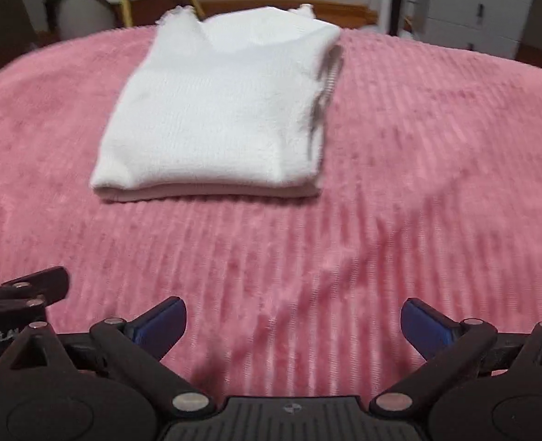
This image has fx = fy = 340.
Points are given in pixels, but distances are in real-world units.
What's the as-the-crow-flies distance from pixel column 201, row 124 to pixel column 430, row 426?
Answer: 24.3 centimeters
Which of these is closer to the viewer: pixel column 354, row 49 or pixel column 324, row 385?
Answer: pixel column 324, row 385
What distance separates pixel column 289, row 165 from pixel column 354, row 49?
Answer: 23.3 centimeters
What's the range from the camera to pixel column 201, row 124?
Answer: 25.0 centimeters
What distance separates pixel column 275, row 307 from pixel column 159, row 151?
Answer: 14.1 centimeters
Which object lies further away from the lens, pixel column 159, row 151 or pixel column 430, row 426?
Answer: pixel column 159, row 151
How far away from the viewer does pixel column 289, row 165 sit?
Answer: 22.5 centimeters
